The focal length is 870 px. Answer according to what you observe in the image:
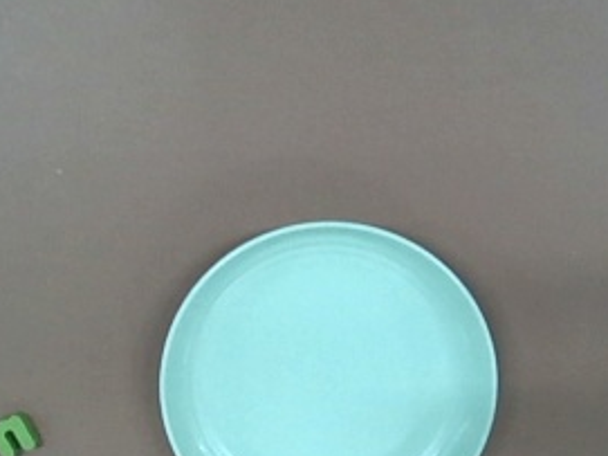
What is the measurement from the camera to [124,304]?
1.724 feet

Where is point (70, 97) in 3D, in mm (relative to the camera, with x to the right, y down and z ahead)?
(-135, -74, 510)

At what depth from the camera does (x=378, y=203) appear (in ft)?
1.70

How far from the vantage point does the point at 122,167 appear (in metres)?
0.52

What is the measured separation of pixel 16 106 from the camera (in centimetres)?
51.1

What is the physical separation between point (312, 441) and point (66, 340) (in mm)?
163

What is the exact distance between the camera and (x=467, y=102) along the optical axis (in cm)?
51.2

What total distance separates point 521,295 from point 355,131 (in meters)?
0.14

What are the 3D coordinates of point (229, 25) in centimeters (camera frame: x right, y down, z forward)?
(-4.2, -11.4, 50.6)

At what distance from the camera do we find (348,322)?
523 millimetres

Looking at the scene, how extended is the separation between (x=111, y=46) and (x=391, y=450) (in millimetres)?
294

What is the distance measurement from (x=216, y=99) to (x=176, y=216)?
2.85 inches

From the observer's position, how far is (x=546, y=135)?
514 mm

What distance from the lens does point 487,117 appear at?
51.3 cm

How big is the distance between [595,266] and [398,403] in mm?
146

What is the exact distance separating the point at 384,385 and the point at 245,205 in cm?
13.8

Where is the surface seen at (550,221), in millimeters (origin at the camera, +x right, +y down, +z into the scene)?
(148, -4, 520)

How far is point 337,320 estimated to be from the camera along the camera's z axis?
0.52 meters
